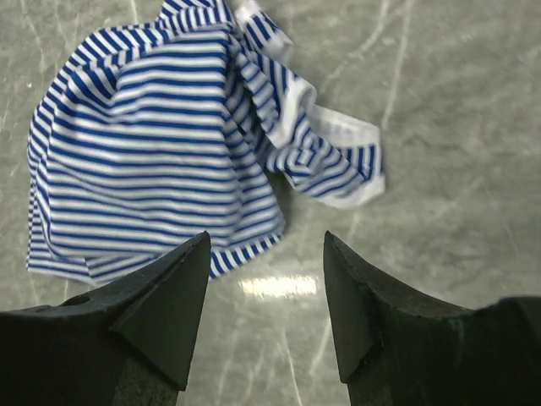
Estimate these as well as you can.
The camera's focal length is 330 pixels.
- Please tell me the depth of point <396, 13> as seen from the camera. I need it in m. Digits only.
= 0.270
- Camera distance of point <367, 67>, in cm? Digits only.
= 27.8
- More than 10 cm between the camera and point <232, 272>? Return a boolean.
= true
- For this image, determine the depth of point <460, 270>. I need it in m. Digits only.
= 0.269
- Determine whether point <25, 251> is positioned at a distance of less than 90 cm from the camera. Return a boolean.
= true
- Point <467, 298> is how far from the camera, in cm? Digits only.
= 26.9
